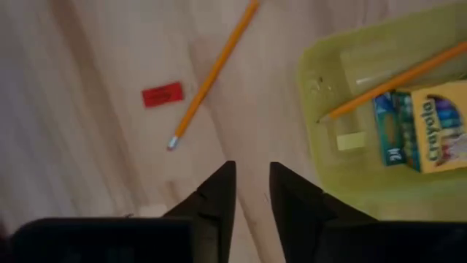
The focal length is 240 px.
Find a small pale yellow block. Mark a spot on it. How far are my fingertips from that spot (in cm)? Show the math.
Where the fingertips would meet: at (257, 175), depth ≈ 11.0 cm
Small pale yellow block: at (351, 141), depth ≈ 23.3 cm
Forward = object depth - fingertip depth = 23.3 - 11.0 = 12.3 cm
Right of the fingertips ≈ 10.5 cm
Down from the fingertips ≈ -1.2 cm
Distance = √(forward² + right² + down²) = √(12.3² + 10.5² + (-1.2)²) = 16.2 cm
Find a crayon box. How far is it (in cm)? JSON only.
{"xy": [425, 122], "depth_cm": 18.9}
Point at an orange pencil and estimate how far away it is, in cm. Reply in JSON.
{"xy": [211, 75], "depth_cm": 24.5}
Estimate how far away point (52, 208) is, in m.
0.324
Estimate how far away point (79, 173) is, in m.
0.304
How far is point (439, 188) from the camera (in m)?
0.217
